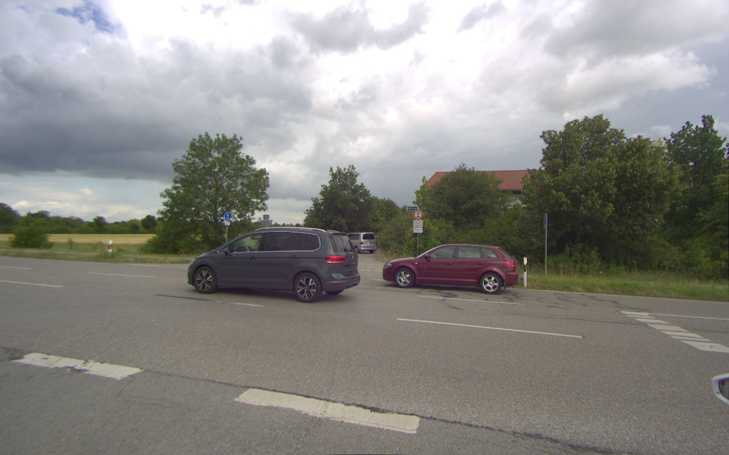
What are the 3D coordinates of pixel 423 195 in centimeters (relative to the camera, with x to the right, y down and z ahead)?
(516, -311, 3437)

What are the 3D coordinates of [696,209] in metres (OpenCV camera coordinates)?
(17.70, -1.05, 20.07)

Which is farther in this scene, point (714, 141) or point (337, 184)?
point (337, 184)

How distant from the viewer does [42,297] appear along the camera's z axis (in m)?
7.68

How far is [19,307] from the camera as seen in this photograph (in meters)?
6.64

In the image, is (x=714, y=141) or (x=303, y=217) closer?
(x=714, y=141)

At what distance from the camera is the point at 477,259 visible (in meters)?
11.0

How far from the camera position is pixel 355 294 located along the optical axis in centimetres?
965

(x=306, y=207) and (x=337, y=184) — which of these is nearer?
(x=337, y=184)

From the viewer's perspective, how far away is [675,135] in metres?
24.7

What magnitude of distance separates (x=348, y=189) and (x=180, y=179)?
1725 cm

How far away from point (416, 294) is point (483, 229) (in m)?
17.4

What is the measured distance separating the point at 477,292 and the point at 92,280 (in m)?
10.7

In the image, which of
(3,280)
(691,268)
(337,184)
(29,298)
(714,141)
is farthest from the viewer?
(337,184)

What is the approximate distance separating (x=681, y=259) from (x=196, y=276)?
2400 cm

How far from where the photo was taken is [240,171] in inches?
1105

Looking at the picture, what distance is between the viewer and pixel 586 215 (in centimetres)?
1966

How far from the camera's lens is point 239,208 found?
25999 millimetres

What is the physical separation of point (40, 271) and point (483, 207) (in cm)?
2575

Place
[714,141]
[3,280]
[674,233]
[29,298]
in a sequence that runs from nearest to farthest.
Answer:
[29,298], [3,280], [714,141], [674,233]

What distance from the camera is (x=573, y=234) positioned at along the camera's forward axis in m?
21.3

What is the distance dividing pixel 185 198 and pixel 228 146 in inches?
183

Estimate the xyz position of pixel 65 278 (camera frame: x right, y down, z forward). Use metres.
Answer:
(-8.58, 1.32, 10.62)
